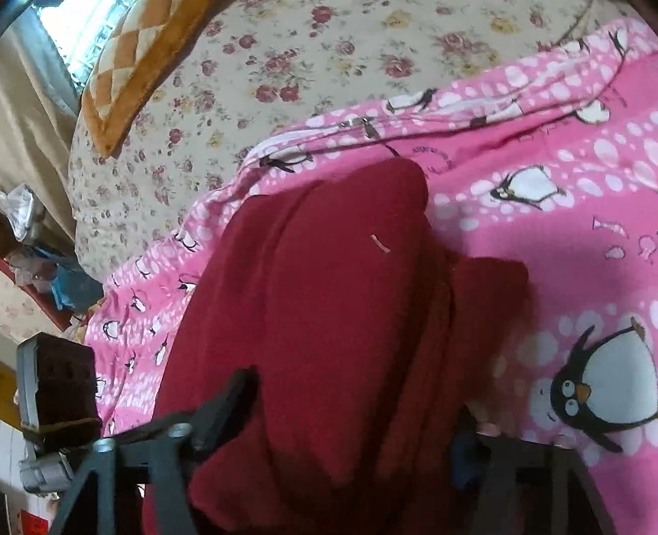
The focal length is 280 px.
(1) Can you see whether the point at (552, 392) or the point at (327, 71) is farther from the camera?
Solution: The point at (327, 71)
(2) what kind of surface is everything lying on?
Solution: it looks like a bed with a floral sheet and pink penguin-print fabric on it.
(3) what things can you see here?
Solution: a dark red folded cloth, pink penguin-print fabric, a floral sheet, an orange and cream checked item, a beige curtain-like cloth, some bags and a black gripper.
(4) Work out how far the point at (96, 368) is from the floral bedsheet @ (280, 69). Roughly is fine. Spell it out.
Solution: Sixty-six centimetres
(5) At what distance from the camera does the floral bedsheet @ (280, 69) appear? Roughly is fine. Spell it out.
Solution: Twenty-five centimetres
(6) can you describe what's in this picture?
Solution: a two-jawed gripper is at a folded dark red cloth lying on pink penguin-print fabric, with a floral sheet behind it and some clutter off to the left.
